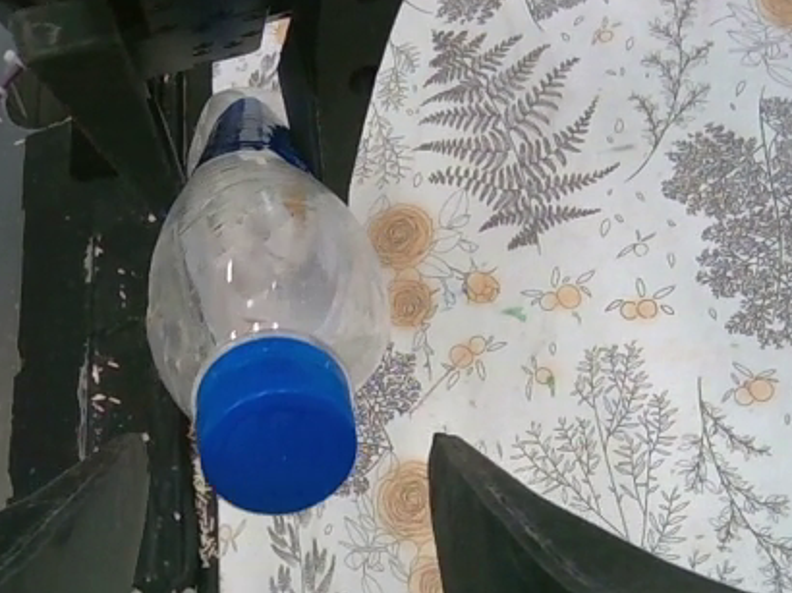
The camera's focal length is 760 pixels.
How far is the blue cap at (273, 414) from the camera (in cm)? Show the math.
Physical span ~ 3.3 cm
Endpoints: (266, 337), (283, 512)
Apparent span = sqrt((283 - 266)**2 + (512 - 337)**2) = 176 px
Distance = focal length * physical span / apparent span = 760 * 3.3 / 176 = 14.2 cm
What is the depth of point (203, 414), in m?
0.140
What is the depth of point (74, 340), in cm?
48.5
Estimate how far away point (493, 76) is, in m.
0.435
